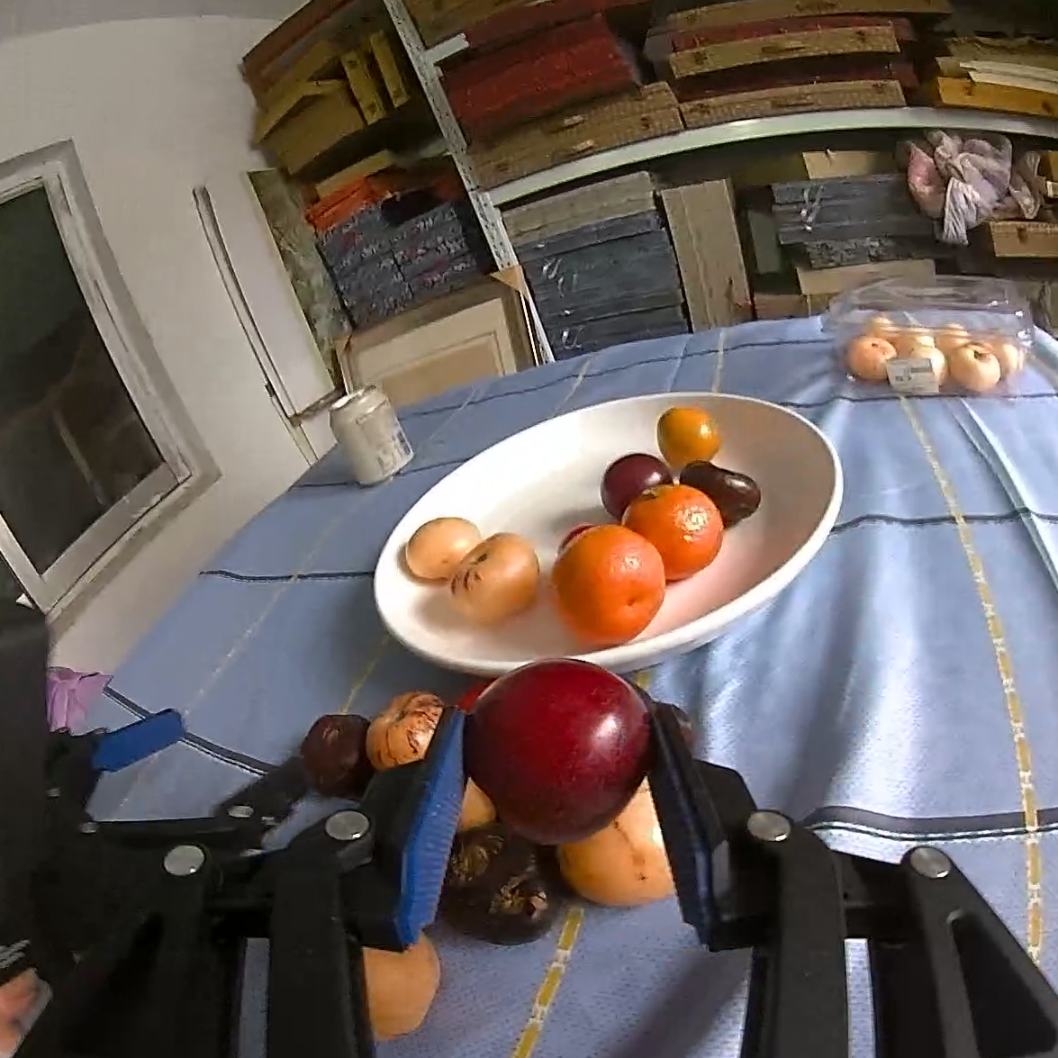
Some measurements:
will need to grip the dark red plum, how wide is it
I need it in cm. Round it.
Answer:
4 cm
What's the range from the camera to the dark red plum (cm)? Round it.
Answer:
10 cm
